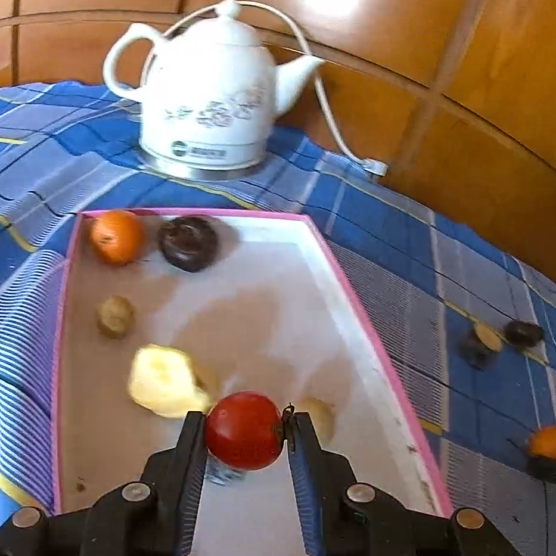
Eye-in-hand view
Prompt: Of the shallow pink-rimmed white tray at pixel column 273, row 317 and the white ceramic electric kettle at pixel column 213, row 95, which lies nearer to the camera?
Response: the shallow pink-rimmed white tray

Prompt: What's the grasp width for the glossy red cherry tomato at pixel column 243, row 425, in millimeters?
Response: ~23 mm

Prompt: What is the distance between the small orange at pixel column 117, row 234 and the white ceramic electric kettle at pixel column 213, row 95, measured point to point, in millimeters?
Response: ~179 mm

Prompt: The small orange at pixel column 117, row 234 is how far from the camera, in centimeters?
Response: ~23 cm

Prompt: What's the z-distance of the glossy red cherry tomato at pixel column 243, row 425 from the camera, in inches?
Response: ~4 in

